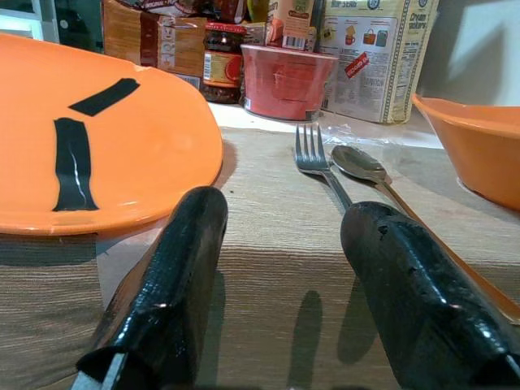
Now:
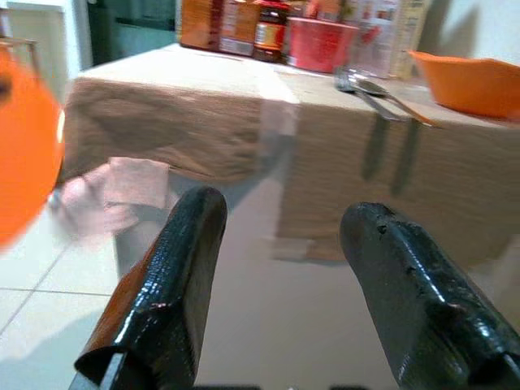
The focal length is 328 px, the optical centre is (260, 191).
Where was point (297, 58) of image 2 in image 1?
[254, 101]
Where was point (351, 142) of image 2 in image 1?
[310, 312]
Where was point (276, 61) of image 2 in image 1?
[231, 101]
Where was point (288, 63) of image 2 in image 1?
[245, 106]
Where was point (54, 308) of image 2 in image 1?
out of view
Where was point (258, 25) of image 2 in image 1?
[204, 54]
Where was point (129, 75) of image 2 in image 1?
out of view
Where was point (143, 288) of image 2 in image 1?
on the gripper
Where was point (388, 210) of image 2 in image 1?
on the gripper
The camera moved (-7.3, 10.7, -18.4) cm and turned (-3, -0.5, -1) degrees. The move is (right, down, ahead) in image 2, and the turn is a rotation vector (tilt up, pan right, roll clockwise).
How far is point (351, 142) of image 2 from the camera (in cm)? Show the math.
In image 1: (310, 312)
Lens distortion: small
Without the rotation = (310, 312) rotated by (3, 0.5, 1) degrees = (310, 294)
Parallax in y = 294 - 142 = 152 px
Pixels from centre = 294 - 191 = 103 px
Depth = (focal length × move down - pixels from centre × move ahead) / parallax = (328 × 10.7 - 103 × (-18.4)) / 152 = (3509.6 - (-1895.2)) / 152 = 5404.8 / 152 = 35.6 cm
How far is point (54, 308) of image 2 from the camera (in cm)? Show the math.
In image 1: out of view, so can't triangulate
Depth by eye ≈ 96.7 cm
